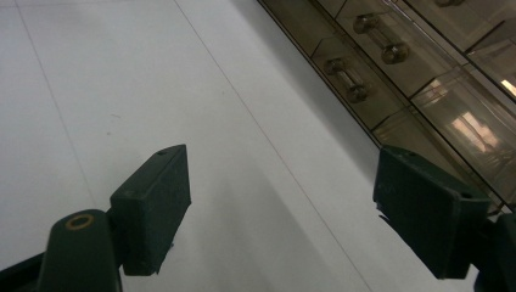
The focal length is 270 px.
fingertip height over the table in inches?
1.2
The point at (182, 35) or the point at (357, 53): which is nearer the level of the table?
point at (182, 35)
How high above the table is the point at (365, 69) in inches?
1.2
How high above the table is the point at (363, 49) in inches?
1.6
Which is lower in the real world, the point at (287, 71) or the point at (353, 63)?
point at (287, 71)
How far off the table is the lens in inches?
4.9
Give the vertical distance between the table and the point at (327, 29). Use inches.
1.1
